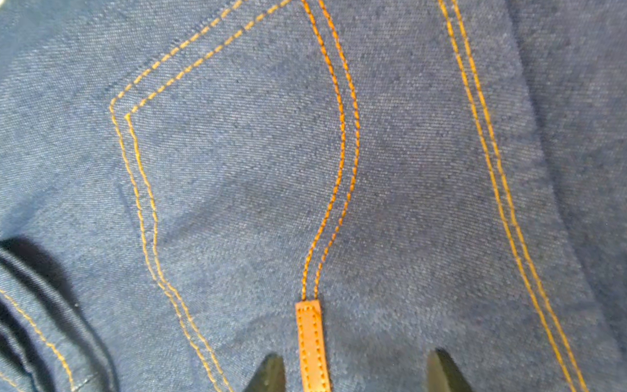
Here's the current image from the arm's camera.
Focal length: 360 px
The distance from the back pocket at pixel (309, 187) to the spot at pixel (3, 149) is 12.3cm.
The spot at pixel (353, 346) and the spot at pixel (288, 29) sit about 9.6cm from each other.
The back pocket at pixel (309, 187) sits 11.8cm from the camera.
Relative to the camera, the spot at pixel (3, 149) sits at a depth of 15.1cm.
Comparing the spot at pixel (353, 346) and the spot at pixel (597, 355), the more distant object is the spot at pixel (353, 346).
